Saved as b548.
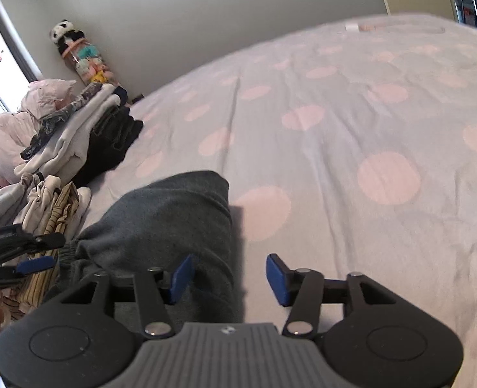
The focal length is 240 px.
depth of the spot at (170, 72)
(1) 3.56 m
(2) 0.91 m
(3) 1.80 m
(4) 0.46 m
3
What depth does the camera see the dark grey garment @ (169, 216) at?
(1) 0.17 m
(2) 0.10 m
1
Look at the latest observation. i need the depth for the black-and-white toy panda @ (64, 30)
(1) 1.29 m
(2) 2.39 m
1
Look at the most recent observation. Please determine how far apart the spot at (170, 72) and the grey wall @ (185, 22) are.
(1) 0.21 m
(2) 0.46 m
2
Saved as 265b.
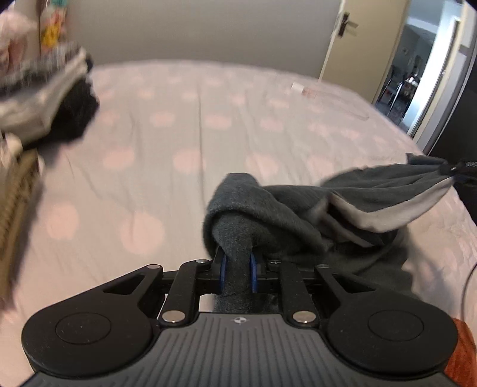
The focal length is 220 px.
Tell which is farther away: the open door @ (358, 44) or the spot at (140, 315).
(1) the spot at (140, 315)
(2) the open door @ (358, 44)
2
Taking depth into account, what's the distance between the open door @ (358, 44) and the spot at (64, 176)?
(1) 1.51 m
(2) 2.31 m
2
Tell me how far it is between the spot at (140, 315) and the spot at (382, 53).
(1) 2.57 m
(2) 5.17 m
1
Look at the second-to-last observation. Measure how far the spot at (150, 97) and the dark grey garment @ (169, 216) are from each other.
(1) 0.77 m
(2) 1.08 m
2
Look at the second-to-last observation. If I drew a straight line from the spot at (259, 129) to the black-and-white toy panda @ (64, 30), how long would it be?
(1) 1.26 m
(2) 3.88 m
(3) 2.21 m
3
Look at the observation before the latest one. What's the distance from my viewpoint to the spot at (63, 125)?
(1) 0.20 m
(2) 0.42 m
2
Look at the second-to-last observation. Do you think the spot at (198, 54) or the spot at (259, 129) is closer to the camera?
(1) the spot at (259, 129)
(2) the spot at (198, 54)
1
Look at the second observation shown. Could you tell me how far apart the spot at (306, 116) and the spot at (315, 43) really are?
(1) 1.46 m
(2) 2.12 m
1
